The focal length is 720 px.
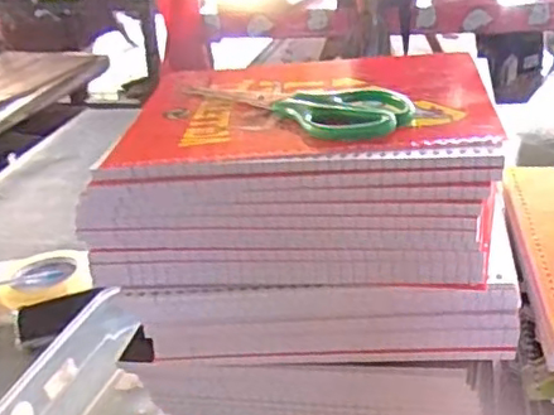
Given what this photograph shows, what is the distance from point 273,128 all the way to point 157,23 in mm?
2513

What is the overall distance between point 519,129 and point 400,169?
0.918m

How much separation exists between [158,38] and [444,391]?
8.383ft

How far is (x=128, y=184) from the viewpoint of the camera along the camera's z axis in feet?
1.203

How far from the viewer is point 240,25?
2.635 metres

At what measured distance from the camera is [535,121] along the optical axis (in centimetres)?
116.5

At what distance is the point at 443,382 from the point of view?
0.393 m

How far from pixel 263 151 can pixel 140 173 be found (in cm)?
5.9

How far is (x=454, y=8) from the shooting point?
7.331ft

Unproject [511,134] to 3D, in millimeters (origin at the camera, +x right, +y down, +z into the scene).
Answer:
(396, -124, 1181)

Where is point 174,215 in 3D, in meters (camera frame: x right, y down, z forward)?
(-0.048, 0.004, 0.372)

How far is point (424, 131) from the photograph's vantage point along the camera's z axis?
0.359 m

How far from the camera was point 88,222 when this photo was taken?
378 mm

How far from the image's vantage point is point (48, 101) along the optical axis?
7.906 feet

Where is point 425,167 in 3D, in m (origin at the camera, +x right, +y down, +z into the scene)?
(0.071, -0.019, 0.338)

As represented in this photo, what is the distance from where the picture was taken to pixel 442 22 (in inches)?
88.07

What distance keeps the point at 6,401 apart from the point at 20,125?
178.8 cm
